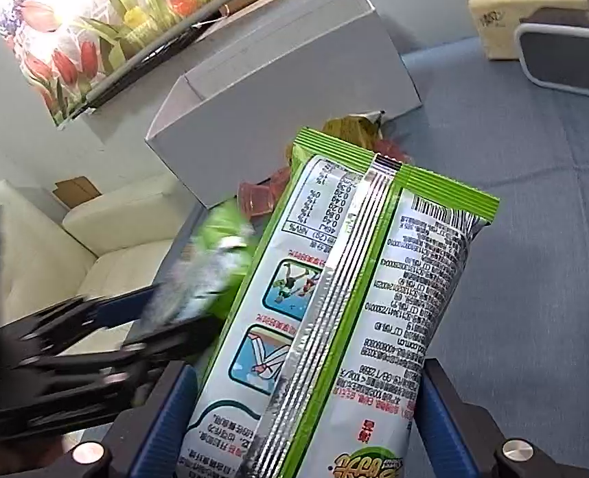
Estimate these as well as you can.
The depth of the spot at pixel column 331, row 280 is 12.0cm.
From the lens, the spot at pixel column 114, row 47 is about 71.7cm away.
In camera coordinates, the spot at pixel column 512, row 448 has a depth of 7.2cm.
Looking through the camera, the spot at pixel column 246, row 441 is about 9.9cm away.
The direct distance between the spot at pixel column 114, row 47 and the spot at pixel column 299, row 217 works out to 77.8cm.
